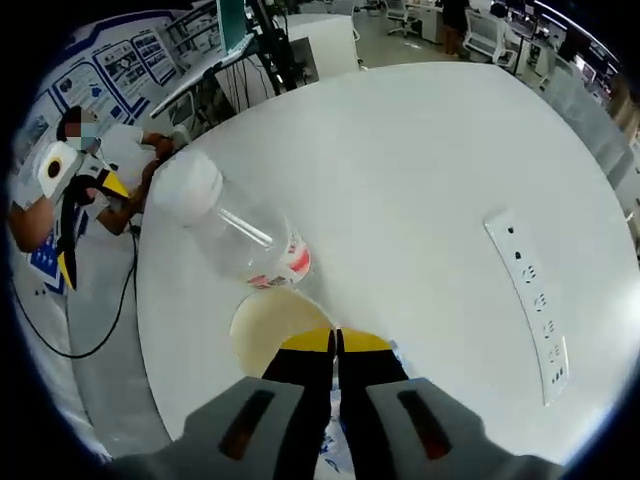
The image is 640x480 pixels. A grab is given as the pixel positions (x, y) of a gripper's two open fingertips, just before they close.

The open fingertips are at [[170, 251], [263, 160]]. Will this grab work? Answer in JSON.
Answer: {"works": true}

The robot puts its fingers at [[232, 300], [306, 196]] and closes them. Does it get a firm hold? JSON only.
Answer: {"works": false, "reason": "misses"}

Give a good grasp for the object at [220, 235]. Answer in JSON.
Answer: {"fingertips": [[194, 261], [255, 175]]}

